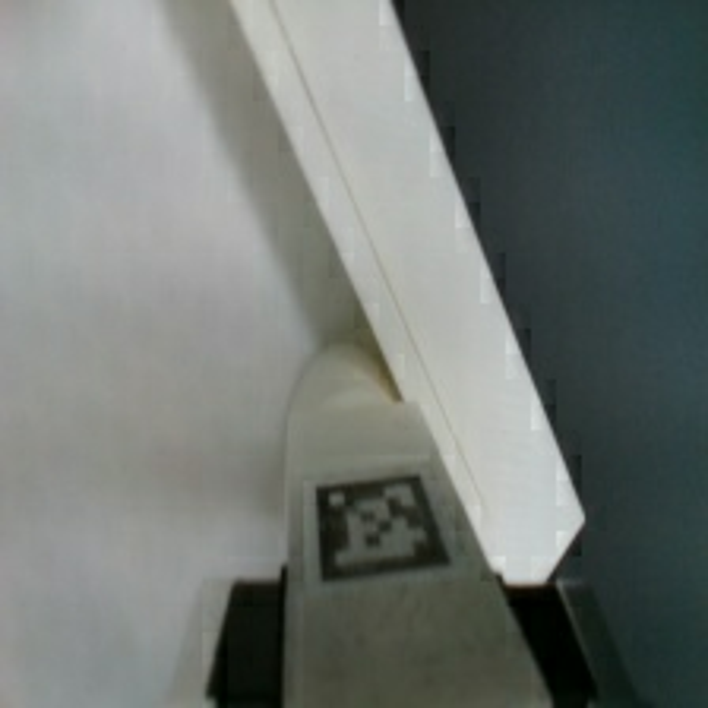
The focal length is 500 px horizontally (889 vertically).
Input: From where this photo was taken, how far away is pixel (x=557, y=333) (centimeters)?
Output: About 15.5 centimeters
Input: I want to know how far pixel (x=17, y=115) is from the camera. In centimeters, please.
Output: About 12.1 centimeters
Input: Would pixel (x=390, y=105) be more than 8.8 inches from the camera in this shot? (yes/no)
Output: No
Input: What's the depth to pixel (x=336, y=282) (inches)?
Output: About 5.5 inches
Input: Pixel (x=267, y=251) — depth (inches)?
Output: About 5.3 inches
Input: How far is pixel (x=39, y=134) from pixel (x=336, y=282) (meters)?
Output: About 0.076 meters
